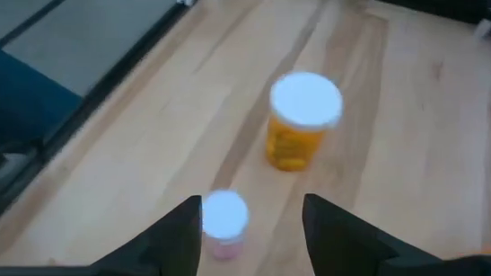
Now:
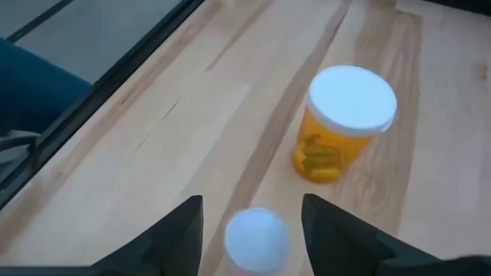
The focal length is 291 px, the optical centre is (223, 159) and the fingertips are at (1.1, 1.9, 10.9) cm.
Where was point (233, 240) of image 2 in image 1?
[208, 217]
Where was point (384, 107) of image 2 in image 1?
[330, 107]
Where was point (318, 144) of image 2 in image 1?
[286, 138]
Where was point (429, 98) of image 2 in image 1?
[388, 95]
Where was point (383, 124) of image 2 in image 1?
[329, 121]
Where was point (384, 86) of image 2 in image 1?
[332, 89]
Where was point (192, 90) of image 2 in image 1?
[180, 92]
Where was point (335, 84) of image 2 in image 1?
[293, 88]
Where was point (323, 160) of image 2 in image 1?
[290, 152]
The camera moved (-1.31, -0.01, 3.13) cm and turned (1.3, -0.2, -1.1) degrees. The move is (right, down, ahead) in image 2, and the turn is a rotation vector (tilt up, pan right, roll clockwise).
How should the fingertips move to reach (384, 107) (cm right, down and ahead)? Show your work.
Same point in image 1: (330, 107)
Lens distortion: small
With the camera's turn undone = (330, 107) rotated by (-1.3, 0.2, 1.1) degrees = (332, 116)
Shift in x = 332 − 384 = -52 px
Pixels from centre = 332 − 223 = 109 px
Depth = (focal length × move right − pixels from centre × move ahead) / shift = (291 × (-1.31) − 109 × 3.13) / (-52) = (-381.21 − 341.17) / (-52) = -722.38 / (-52) = 13.9 cm
Right of the camera = (x − centre x) × depth / focal length = (384 − 223) × 13.9 / 291 = 7.7 cm
Down from the camera = (y − centre y) × depth / focal length = (107 − 159) × 13.9 / 291 = -2.5 cm
From the fingertips = (right, down, depth) − fingertips = (7.7, -2.5, 13.9) − (1.1, 1.9, 10.9) = (6.6, -4.4, 3.0) cm
If I closed now, would that point be between the fingertips? no
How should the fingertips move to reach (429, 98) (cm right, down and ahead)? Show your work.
Same point in image 1: (388, 95)
Lens distortion: small
With the camera's turn undone = (388, 95) rotated by (-1.3, 0.2, 1.1) degrees = (390, 105)
Shift in x = 390 − 429 = -39 px
Pixels from centre = 390 − 223 = 167 px
Depth = (focal length × move right − pixels from centre × move ahead) / shift = (291 × (-1.31) − 167 × 3.13) / (-39) = (-381.21 − 522.71) / (-39) = -903.92 / (-39) = 23.2 cm
Right of the camera ≈ 16.6 cm
Down from the camera ≈ -4.9 cm
From the fingertips = (right, down, depth) − fingertips = (16.6, -4.9, 23.2) − (1.1, 1.9, 10.9) = (15.5, -6.8, 12.3) cm
If I closed now, would that point be between the fingertips? no
